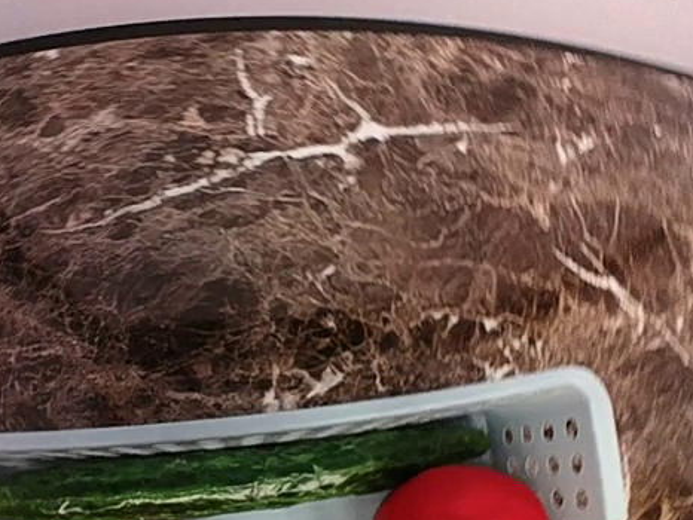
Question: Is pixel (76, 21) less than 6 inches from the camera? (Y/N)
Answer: N.

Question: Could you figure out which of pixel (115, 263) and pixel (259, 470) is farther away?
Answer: Pixel (115, 263) is the more distant one.

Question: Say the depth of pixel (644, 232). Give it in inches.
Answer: 12.6 inches or so.

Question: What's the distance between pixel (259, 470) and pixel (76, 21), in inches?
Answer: ~12.4 inches

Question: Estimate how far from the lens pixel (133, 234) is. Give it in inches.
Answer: Estimated at 9.7 inches.

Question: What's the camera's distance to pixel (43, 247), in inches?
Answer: Maybe 9.2 inches.

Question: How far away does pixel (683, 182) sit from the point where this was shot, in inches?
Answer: The depth is 13.8 inches.

